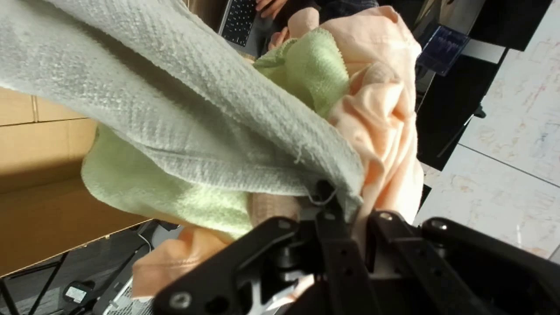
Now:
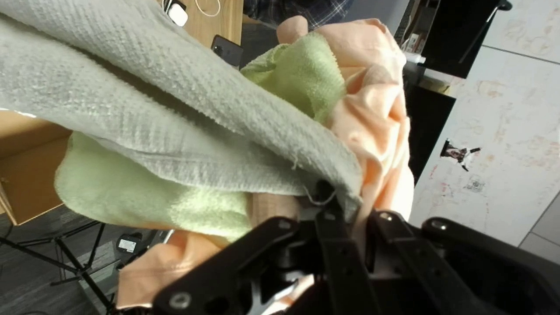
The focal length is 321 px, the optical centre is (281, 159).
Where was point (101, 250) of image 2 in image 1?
[46, 295]
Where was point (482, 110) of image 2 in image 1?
[454, 202]
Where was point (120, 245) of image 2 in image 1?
[68, 293]
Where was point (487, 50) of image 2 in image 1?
[461, 148]
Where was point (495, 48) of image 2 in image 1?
[468, 148]
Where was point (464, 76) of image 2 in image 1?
[441, 169]
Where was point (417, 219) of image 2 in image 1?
hidden
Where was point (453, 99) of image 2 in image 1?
[429, 189]
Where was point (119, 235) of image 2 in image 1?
[69, 282]
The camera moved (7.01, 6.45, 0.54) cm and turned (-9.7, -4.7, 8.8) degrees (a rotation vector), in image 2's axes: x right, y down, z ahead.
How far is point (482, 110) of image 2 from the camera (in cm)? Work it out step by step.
In image 1: (454, 202)
Lens distortion: small
With the camera's turn undone = (454, 202) rotated by (9.7, 4.7, -8.8) degrees = (490, 118)
Disparity in x = 490 − 482 = 8 px, too small to triangulate
Depth by eye ≈ 254.7 cm
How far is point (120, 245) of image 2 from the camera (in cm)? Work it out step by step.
In image 1: (68, 293)
Lens distortion: small
With the camera's turn undone = (68, 293) rotated by (9.7, 4.7, -8.8) degrees = (131, 254)
Disparity in x = 131 − 120 = 11 px
Pixels from centre = 131 − 281 = -150 px
Depth = (focal length × move right − pixels from centre × move ahead) ÷ disparity = (321 × 7.01 − (-150) × 0.54) ÷ 11 = (2250.21 − (-81)) ÷ 11 = 2331.21 ÷ 11 = 211.9 cm
